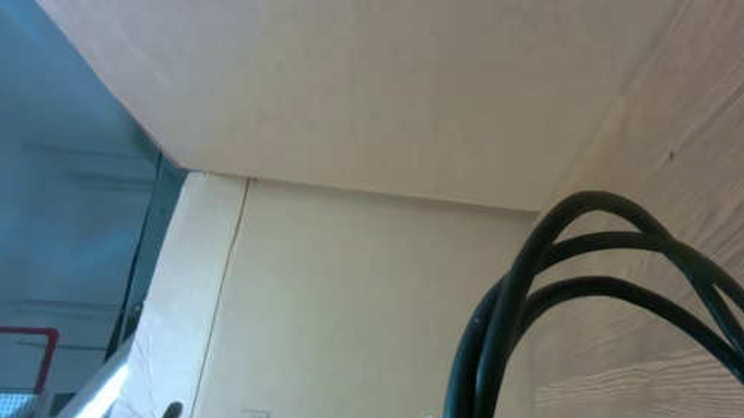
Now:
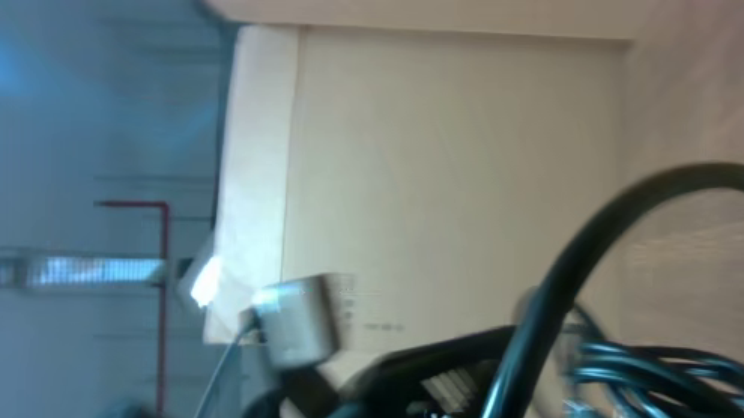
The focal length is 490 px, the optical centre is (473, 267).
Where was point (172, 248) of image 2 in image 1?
[50, 381]
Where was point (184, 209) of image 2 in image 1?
[76, 337]
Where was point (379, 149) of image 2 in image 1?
[309, 290]
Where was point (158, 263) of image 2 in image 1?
[29, 399]
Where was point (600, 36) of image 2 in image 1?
[510, 208]
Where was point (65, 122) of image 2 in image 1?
out of view
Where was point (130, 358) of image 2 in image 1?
out of view
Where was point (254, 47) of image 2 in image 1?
[200, 192]
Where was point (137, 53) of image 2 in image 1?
[62, 178]
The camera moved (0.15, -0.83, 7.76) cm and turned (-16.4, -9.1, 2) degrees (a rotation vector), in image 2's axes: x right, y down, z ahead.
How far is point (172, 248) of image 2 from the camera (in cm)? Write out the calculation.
Match in image 1: (50, 381)
Lens distortion: small
With the camera's turn undone = (50, 381) rotated by (16.4, 9.1, -2) degrees = (180, 245)
Disparity in x = 180 − 172 = 8 px, too small to triangulate
Depth by eye ≈ 303.3 cm
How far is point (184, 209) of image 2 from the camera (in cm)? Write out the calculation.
Match in image 1: (76, 337)
Lens distortion: small
With the camera's turn undone = (76, 337) rotated by (16.4, 9.1, -2) degrees = (192, 207)
Disparity in x = 192 − 184 = 8 px, too small to triangulate
Depth by eye ≈ 306.3 cm
